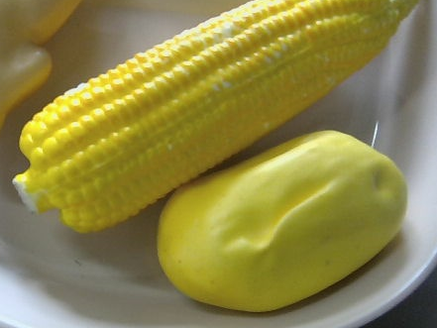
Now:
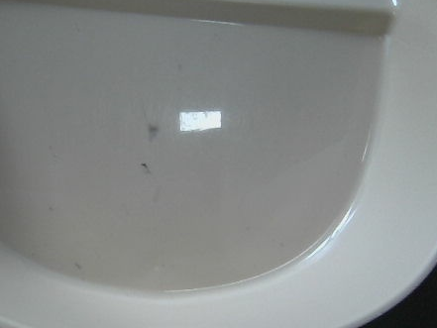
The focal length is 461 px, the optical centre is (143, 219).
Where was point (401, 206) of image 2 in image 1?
out of view
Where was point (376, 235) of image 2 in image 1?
out of view
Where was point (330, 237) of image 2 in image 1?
out of view
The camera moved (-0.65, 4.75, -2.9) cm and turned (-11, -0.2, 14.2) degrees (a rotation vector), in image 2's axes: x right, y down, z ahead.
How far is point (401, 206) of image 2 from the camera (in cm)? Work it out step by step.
Match in image 1: out of view, so can't triangulate
Estimated depth: about 20.2 cm
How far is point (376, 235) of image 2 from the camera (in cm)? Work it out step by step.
Match in image 1: out of view, so can't triangulate
Estimated depth: about 20.5 cm
